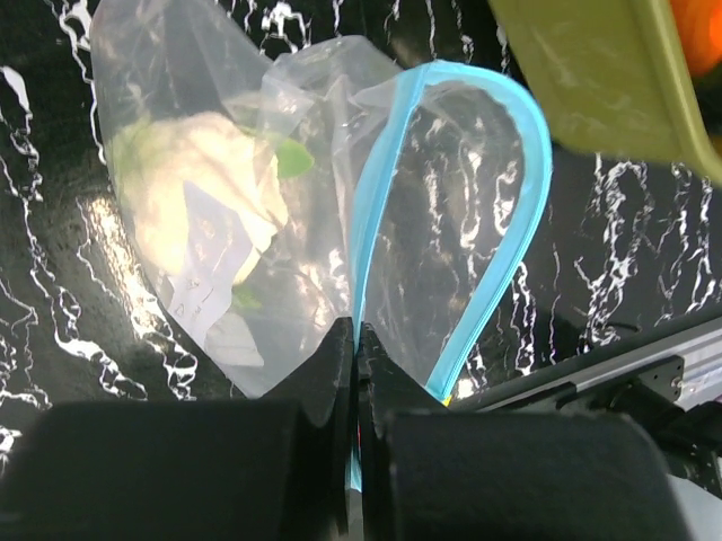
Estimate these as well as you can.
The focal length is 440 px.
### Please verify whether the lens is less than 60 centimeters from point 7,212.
yes

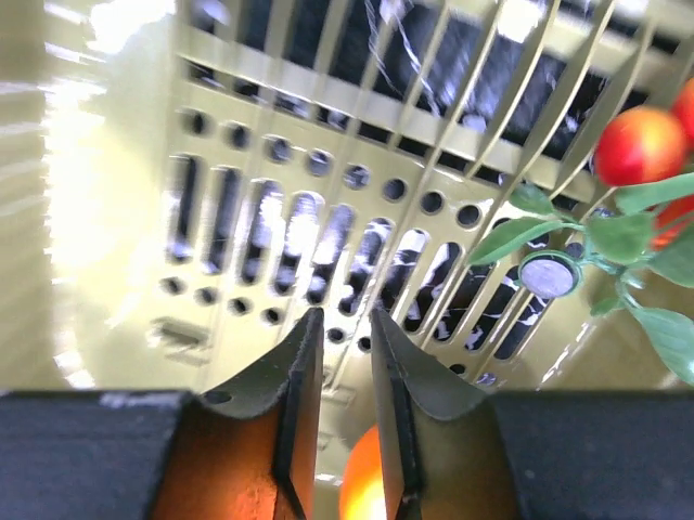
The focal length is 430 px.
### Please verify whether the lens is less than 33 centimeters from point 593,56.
yes

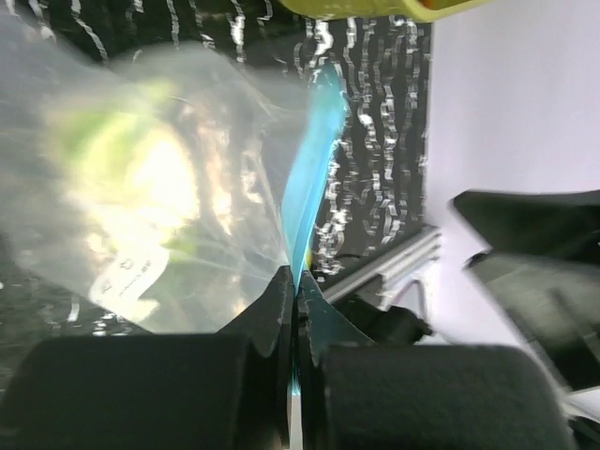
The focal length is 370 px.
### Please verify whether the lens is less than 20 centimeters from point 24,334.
no

